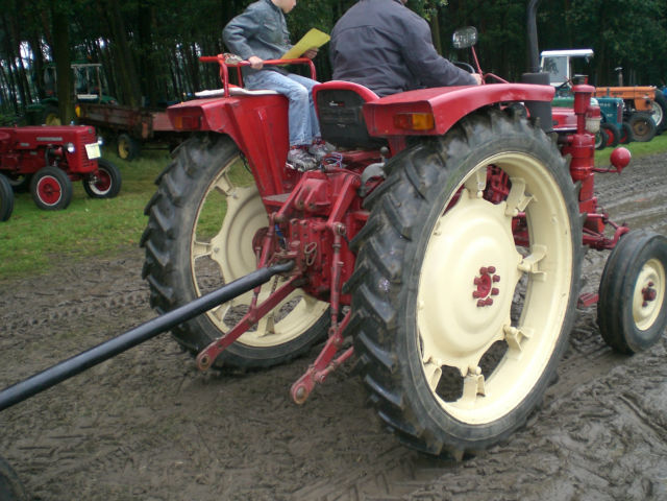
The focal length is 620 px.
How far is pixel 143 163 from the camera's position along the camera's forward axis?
1531cm

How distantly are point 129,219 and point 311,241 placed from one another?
20.2 feet

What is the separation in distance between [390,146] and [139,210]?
23.2 ft

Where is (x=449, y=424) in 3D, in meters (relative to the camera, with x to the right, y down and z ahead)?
(0.47, 0.70, 2.51)

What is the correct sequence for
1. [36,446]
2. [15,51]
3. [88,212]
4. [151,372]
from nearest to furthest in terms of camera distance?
[36,446] < [151,372] < [88,212] < [15,51]

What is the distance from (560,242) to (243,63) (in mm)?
1898

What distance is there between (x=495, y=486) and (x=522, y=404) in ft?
1.57

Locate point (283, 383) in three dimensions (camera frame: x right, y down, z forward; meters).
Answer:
(-0.28, 0.74, 3.49)

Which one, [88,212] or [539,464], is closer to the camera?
[539,464]

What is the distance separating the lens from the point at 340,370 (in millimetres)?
3643

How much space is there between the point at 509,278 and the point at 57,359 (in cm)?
285

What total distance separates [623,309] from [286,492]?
2136 mm

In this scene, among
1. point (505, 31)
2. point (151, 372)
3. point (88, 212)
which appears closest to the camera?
point (151, 372)

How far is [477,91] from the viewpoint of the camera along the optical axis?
8.21 ft

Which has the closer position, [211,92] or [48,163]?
[211,92]

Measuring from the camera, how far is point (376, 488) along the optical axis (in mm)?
2520

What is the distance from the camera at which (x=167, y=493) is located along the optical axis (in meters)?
2.55

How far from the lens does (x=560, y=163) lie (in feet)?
9.47

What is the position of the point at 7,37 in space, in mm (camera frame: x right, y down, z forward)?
(-15921, -10419, 30547)

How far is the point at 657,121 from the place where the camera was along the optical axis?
57.8ft

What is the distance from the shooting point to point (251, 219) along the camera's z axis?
11.8 ft

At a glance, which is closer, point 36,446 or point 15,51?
point 36,446

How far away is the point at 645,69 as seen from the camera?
26922 millimetres
